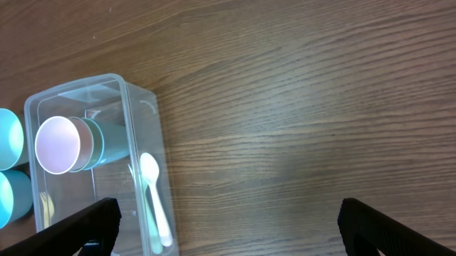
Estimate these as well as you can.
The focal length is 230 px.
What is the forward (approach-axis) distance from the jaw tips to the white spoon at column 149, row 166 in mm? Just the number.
264
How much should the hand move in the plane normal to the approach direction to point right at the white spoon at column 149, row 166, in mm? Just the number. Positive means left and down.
[134, 157]
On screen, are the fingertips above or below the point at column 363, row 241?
above
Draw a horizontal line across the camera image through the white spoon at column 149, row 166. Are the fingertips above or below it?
below
